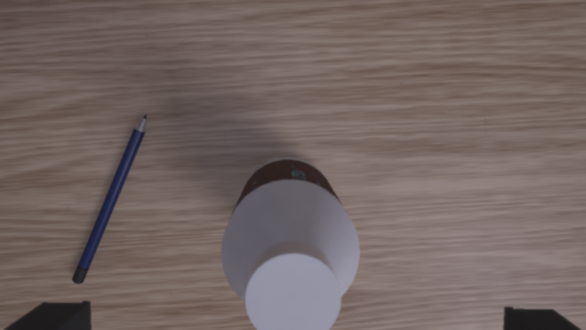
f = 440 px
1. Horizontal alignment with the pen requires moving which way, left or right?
left
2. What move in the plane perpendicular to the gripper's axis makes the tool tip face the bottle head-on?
left by 0.1 inches, up by 0.6 inches
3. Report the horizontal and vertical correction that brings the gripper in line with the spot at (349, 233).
right by 0.8 inches, up by 0.4 inches
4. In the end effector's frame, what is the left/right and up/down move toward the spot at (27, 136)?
left by 6.5 inches, up by 1.9 inches
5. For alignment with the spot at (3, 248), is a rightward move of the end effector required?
no
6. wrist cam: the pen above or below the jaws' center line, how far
up by 0.3 inches
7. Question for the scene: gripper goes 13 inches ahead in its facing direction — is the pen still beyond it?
no
